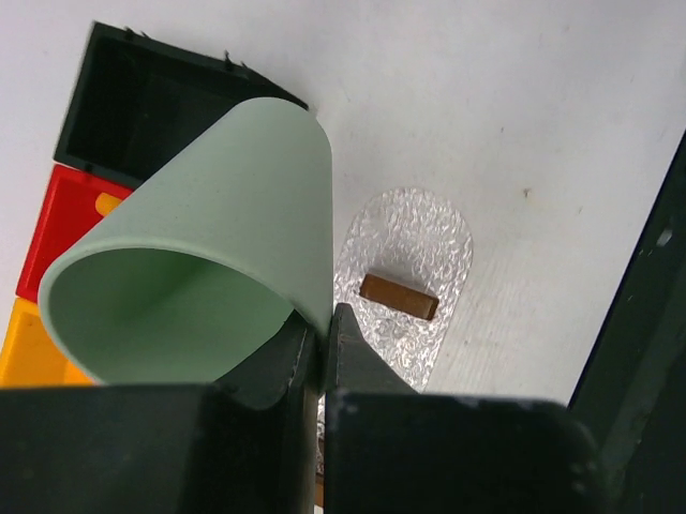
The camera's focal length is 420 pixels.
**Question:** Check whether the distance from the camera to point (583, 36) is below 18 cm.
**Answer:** No.

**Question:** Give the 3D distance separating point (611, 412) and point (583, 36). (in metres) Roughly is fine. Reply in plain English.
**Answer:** Point (583, 36) lies at a distance from point (611, 412) of about 0.34 m.

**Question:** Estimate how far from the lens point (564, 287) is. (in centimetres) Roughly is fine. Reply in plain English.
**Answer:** Seen from the camera, point (564, 287) lies at a depth of 38 cm.

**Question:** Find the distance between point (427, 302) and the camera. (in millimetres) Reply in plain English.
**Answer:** Point (427, 302) has a depth from the camera of 315 mm.

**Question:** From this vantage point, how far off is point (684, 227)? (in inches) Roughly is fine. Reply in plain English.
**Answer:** Looking through the camera, point (684, 227) is about 14 in away.

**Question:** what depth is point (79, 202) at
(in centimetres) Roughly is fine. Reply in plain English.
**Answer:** The camera is separated from point (79, 202) by 38 cm.

